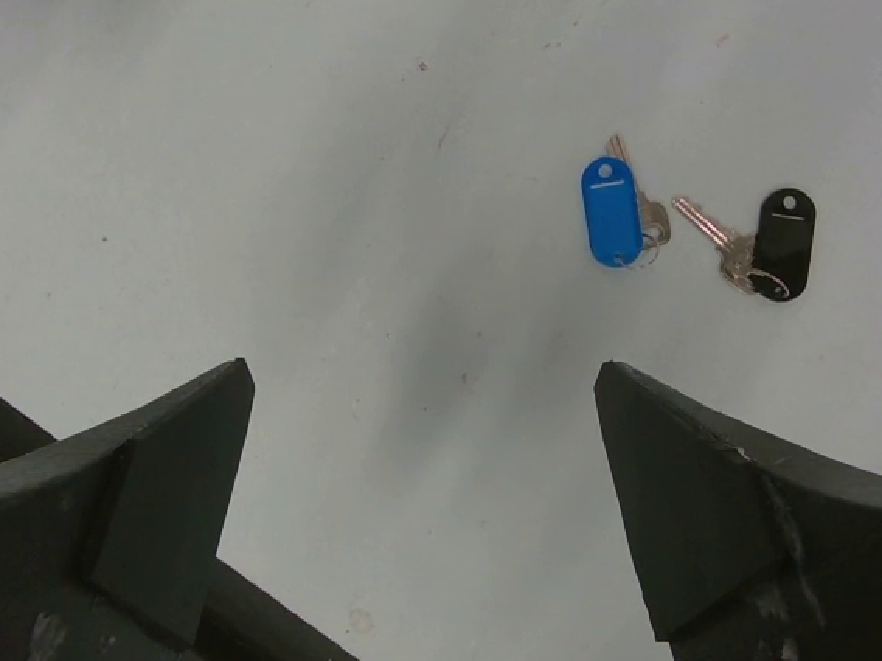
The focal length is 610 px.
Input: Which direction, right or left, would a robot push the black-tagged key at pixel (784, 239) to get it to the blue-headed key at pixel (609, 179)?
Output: left
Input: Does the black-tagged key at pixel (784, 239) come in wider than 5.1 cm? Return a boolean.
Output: False
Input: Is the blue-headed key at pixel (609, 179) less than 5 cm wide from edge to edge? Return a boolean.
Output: True
